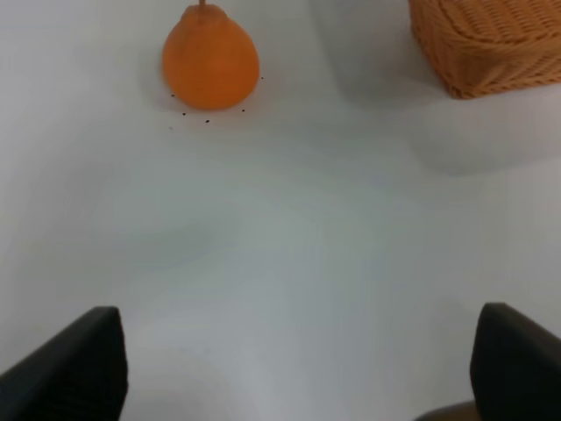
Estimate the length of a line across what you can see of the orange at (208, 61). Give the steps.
Actual size ~ 8.0 cm
Edge pixels: (173, 30), (246, 96)
Size in the image = sqrt((246 - 173)**2 + (96 - 30)**2) = 98 px
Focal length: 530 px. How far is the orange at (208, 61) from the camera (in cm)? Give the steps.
Distance from the camera = focal length * actual size / size in the image = 530 * 8.0 / 98 = 43.3 cm
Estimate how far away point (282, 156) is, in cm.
44.8
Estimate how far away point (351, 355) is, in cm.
35.6
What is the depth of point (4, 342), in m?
0.371
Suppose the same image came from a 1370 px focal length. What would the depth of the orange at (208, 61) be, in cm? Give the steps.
Distance from the camera = focal length * actual size / size in the image = 1370 * 8.0 / 98 = 111.8 cm
